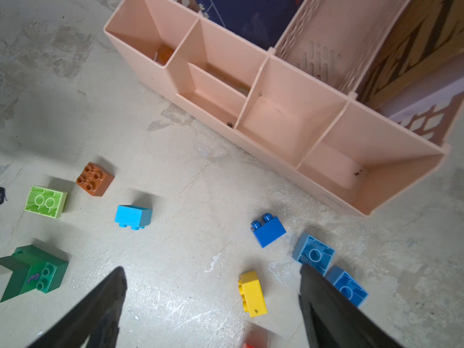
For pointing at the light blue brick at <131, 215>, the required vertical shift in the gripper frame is down.
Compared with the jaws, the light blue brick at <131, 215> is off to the left.
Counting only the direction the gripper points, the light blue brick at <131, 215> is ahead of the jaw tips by 12.5 centimeters.
